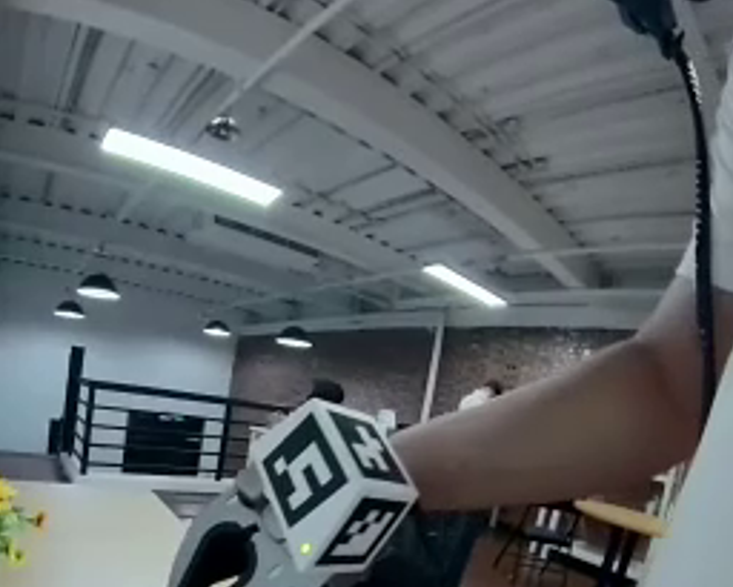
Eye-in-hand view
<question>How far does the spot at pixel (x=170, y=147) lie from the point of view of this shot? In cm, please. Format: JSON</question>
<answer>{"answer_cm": 222}</answer>
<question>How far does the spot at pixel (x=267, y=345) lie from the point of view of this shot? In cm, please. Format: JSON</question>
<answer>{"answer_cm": 499}</answer>
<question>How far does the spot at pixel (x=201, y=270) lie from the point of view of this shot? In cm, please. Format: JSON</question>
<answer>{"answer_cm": 461}</answer>
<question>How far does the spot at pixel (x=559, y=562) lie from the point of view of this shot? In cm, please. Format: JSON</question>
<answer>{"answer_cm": 379}</answer>
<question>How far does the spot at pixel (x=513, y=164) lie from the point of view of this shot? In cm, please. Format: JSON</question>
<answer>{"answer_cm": 323}</answer>
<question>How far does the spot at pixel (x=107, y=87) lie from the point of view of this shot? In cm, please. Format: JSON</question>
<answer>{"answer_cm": 241}</answer>
